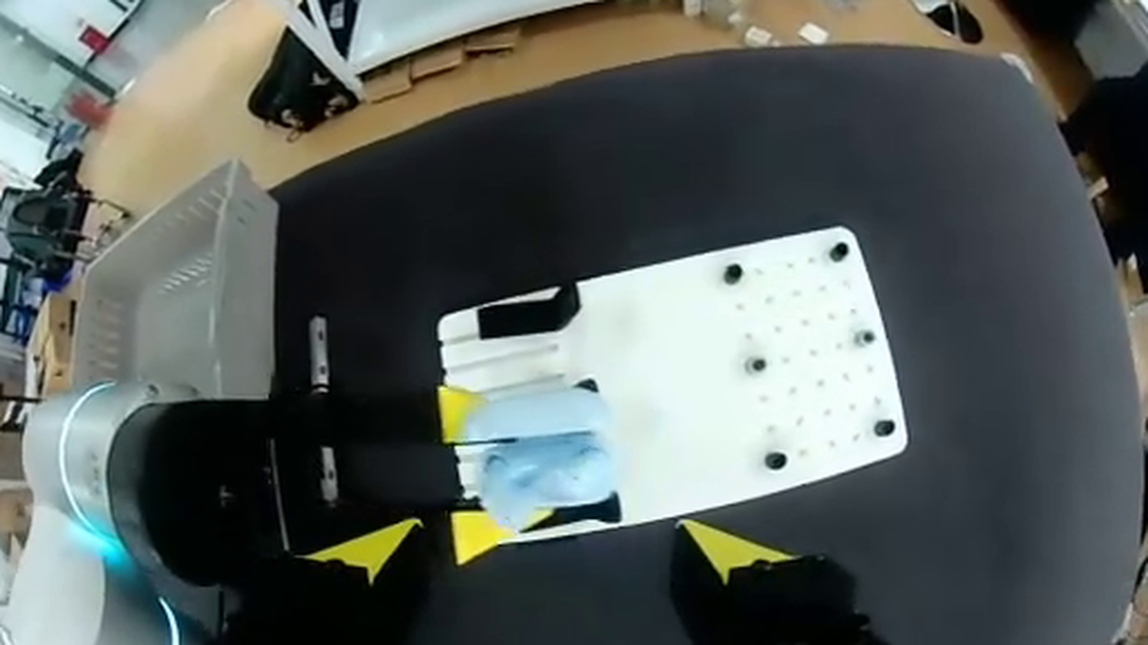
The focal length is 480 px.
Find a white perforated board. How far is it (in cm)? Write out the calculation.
Position in the image: (667, 337)
Endpoints: (644, 266), (704, 510)
Apparent span = sqrt((704 - 644)**2 + (510 - 266)**2) = 251 px
Real span ~ 15.9 cm
Depth = focal length * real span / apparent span = 480 * 15.9 / 251 = 30.4 cm
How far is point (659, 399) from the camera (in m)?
0.287
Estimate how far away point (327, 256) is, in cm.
35.8
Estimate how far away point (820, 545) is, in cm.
25.8
